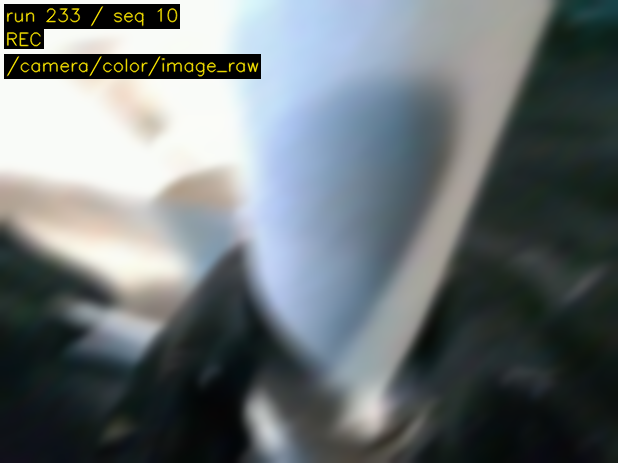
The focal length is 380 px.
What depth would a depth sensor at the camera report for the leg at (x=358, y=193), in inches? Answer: 2.2 inches.
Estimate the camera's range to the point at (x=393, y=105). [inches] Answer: 1.9 inches.
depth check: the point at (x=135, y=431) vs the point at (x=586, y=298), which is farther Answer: The point at (x=586, y=298).
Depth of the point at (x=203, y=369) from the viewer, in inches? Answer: 2.5 inches.
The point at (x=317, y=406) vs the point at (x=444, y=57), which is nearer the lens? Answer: The point at (x=444, y=57).
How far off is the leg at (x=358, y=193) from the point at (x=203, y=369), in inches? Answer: 1.5 inches.
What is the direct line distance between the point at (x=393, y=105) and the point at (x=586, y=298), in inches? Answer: 6.2 inches.
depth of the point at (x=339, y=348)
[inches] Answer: 3.1 inches.
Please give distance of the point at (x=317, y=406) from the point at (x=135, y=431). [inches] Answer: 1.9 inches.
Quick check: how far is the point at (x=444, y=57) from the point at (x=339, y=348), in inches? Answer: 2.2 inches.
